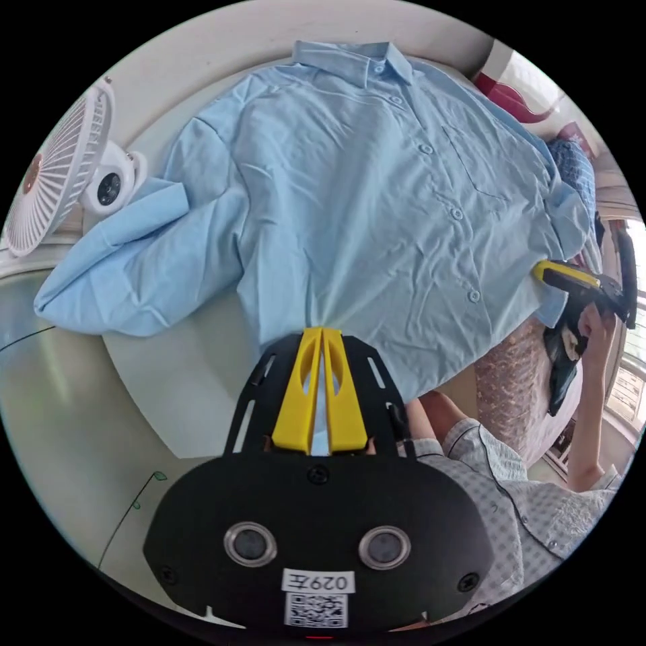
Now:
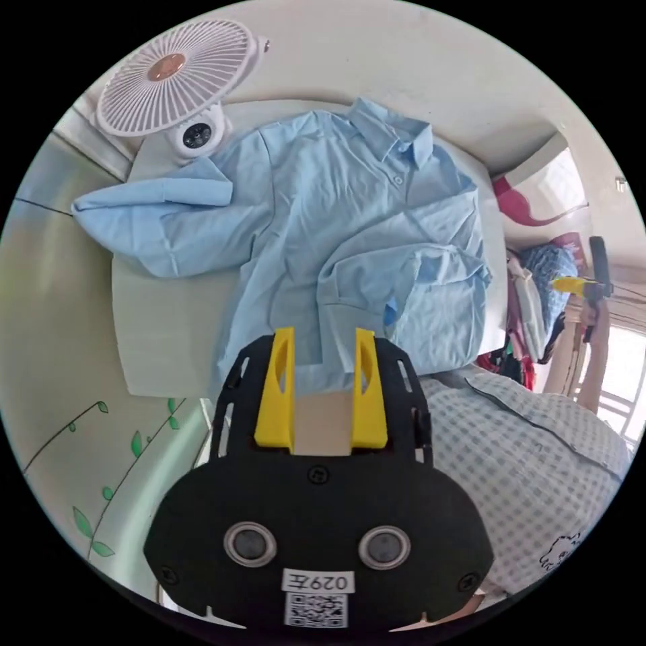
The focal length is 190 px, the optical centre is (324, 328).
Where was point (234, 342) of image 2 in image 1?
hidden
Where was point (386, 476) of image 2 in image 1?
on the gripper
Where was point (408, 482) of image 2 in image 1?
on the gripper
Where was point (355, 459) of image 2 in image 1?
on the gripper
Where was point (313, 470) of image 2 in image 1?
on the gripper
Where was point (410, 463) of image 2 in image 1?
on the gripper
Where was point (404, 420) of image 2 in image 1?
on the gripper
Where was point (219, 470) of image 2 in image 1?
on the gripper
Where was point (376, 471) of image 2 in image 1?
on the gripper
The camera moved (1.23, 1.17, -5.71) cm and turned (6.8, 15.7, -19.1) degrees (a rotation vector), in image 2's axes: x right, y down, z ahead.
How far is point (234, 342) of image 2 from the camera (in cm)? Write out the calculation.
Match in image 1: hidden, so can't triangulate
Depth by eye ≈ 20.1 cm
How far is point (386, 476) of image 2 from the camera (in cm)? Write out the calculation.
Match in image 1: it moves with the camera, so can't triangulate
Depth by eye ≈ 4.5 cm
